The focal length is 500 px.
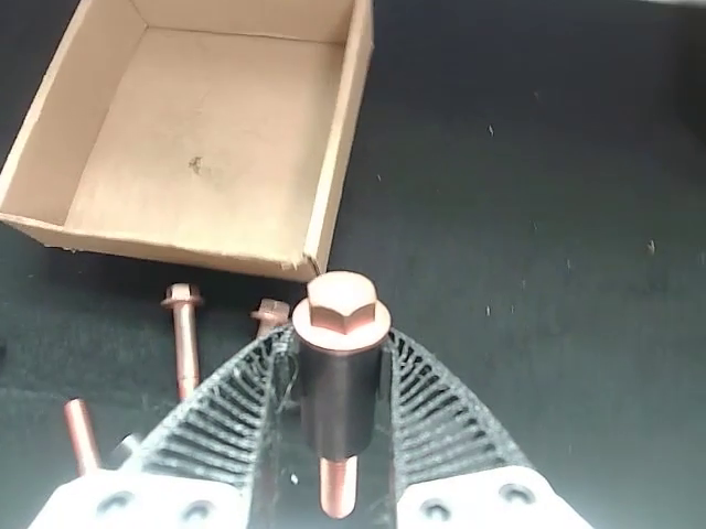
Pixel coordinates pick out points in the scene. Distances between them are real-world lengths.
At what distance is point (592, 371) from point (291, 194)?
17.6 cm

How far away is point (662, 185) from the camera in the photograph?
26.9cm

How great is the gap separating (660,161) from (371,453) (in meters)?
0.218

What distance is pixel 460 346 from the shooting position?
0.246 m

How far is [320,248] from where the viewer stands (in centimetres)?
22.8

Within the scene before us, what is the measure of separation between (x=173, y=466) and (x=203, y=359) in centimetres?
17.8

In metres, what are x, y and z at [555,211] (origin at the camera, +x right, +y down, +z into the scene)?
(0.110, -0.025, 0.268)

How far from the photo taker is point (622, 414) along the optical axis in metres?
0.228

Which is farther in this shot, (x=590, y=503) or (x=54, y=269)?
(x=54, y=269)

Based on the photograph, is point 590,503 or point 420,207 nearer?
point 590,503

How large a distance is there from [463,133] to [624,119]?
0.090 m

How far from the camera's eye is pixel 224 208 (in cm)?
27.4

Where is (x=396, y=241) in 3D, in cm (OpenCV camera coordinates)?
(2.6, -0.8, 27.0)

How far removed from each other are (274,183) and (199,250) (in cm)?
7.0

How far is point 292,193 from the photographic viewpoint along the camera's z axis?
0.277m

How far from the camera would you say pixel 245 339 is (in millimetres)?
255

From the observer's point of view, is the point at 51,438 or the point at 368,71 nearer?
the point at 51,438

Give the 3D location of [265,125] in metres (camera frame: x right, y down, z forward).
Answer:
(-0.049, -0.078, 0.295)

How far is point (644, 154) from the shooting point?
0.276 meters

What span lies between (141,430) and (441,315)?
157 millimetres

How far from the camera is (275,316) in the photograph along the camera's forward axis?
0.244 metres
